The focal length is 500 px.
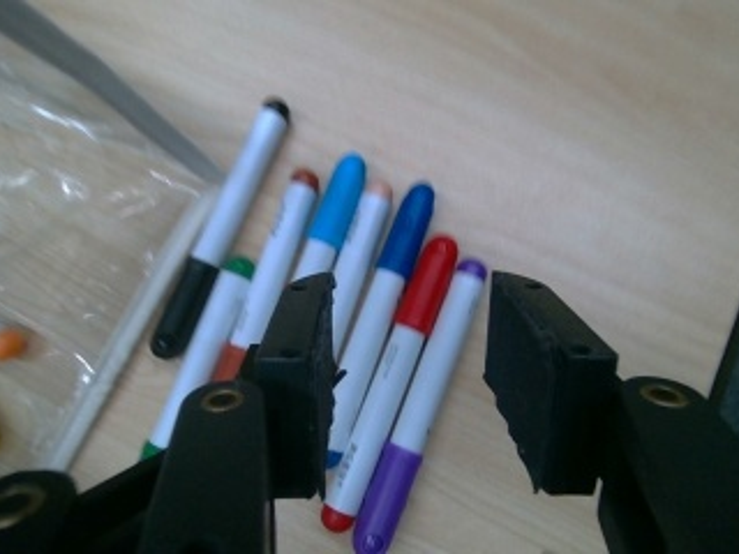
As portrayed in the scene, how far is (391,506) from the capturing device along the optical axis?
207mm

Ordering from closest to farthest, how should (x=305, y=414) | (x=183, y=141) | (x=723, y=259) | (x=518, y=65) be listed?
1. (x=305, y=414)
2. (x=183, y=141)
3. (x=723, y=259)
4. (x=518, y=65)

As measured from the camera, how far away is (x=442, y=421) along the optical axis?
0.747 ft

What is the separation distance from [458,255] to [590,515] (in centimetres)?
12.8

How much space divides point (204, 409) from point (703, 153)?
0.278 metres

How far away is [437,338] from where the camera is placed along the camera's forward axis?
0.733ft

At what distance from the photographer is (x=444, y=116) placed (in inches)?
10.21

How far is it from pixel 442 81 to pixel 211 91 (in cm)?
12.2

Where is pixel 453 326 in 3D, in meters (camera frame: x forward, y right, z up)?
(0.224, 0.037, -0.022)

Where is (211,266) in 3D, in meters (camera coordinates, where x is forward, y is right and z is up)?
(0.230, -0.072, 0.005)

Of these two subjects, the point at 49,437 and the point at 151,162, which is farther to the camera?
the point at 151,162

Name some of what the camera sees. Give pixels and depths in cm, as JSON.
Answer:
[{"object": "red marker", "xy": [423, 287], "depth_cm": 22.5}]

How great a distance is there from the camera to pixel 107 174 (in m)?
0.254

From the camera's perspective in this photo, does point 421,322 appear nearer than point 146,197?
Yes

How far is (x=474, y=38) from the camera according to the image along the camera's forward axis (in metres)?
0.269

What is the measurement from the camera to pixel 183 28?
0.272m

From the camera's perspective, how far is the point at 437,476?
0.223 metres
